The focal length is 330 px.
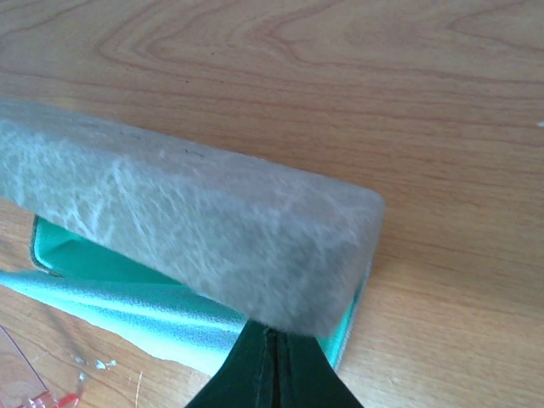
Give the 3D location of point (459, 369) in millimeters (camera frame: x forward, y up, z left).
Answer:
(110, -56, -63)

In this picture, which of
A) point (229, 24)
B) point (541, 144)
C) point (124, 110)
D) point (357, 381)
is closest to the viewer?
point (541, 144)

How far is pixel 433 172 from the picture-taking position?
0.114 meters

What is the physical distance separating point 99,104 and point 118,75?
0.019m

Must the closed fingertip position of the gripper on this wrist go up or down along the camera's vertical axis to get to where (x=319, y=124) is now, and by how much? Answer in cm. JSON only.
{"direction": "up", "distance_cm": 6.3}

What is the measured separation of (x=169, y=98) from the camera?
15.7 centimetres

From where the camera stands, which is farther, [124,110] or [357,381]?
[124,110]

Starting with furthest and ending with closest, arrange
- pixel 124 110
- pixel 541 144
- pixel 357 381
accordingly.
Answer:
pixel 124 110 > pixel 357 381 > pixel 541 144

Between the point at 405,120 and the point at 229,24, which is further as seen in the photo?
the point at 229,24

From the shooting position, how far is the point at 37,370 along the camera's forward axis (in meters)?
0.194

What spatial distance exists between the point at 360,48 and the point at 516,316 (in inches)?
4.14

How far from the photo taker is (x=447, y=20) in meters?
0.112

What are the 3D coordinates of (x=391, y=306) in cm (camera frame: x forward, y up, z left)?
(11.9, -3.7, -4.3)

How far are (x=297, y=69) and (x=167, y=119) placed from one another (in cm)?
6.6

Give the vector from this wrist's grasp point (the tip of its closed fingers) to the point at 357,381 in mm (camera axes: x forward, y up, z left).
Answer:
(28, -34, -31)

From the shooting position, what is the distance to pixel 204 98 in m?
0.149

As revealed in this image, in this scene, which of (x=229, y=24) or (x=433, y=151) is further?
(x=229, y=24)

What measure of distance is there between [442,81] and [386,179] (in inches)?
1.50

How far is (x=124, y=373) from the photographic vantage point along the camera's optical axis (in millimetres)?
168

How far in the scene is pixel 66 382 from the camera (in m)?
0.184

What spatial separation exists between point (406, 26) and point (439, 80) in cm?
2.3

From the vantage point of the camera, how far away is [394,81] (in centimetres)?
11.8

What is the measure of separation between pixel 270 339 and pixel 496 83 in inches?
4.17

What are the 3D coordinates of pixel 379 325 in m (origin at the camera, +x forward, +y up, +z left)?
(0.120, -0.045, -0.039)

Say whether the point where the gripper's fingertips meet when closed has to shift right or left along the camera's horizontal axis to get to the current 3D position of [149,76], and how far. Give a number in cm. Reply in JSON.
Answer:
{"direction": "left", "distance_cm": 6.2}

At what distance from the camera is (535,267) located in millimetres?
102

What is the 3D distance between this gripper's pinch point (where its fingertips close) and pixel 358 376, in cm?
5.2
